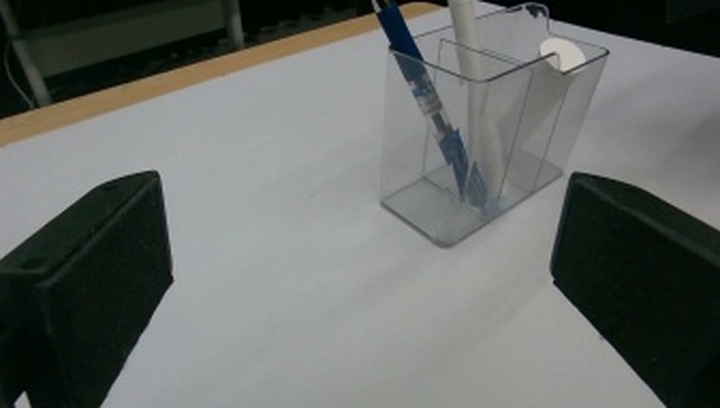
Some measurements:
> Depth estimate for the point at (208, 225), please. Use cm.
28.8cm from the camera.
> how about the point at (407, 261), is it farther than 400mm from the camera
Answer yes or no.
no
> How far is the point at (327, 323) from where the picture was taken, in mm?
That's 231mm.
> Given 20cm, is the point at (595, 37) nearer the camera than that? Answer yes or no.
no
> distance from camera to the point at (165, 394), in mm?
About 198mm.
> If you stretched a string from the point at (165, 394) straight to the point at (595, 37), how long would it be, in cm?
My estimate is 57.0cm.
